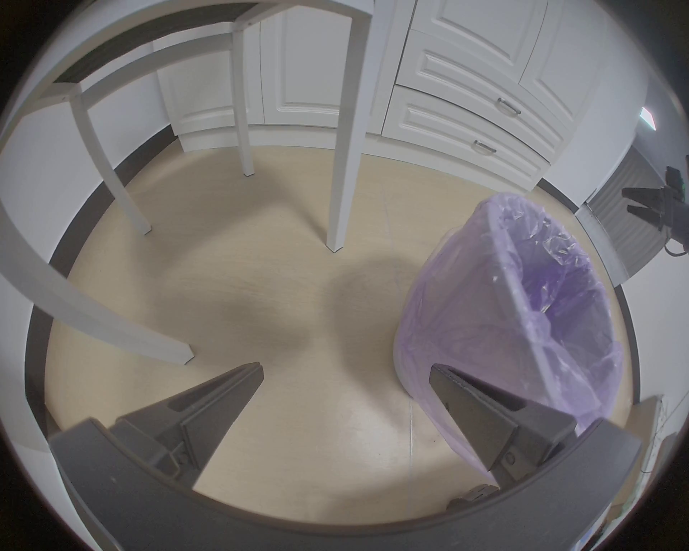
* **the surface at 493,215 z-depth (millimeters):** 105
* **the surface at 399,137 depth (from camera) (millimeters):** 539
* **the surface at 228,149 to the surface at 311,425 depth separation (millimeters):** 337
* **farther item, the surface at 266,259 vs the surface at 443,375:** surface at 266,259
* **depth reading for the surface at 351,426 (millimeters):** 223
